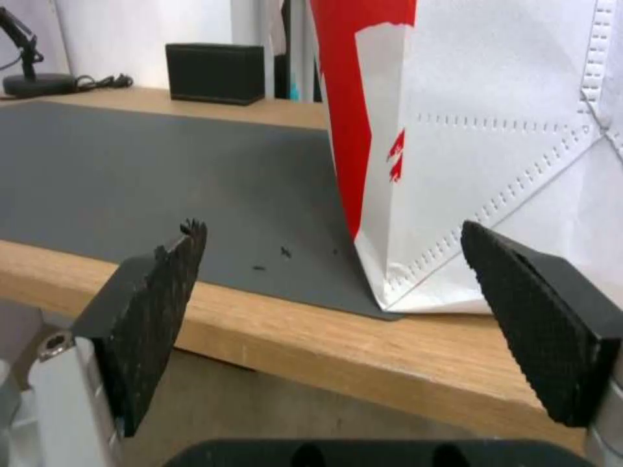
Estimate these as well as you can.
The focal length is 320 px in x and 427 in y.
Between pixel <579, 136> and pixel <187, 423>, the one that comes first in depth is pixel <579, 136>.
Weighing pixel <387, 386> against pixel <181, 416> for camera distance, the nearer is pixel <387, 386>.
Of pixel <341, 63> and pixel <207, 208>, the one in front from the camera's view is pixel <341, 63>.
